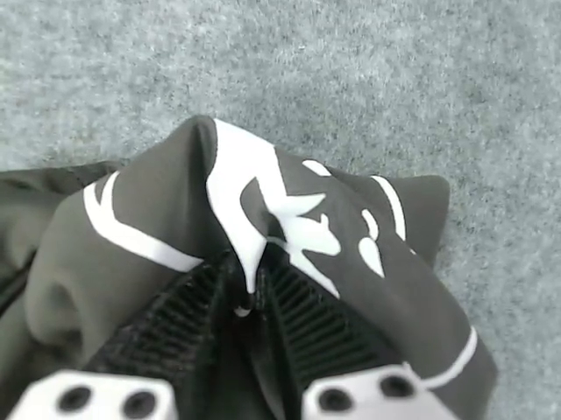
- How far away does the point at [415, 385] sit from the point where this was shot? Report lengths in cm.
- The camera is 7.6 cm from the point at [415, 385].
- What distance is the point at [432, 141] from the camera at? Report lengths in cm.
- Approximately 16.3 cm.
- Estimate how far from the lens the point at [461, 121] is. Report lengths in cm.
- Close to 16.5 cm.
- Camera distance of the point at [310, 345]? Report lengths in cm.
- Around 9.1 cm.
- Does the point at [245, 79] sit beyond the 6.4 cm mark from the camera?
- Yes
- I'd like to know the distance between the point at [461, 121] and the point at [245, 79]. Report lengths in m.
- That's roughly 0.090 m.
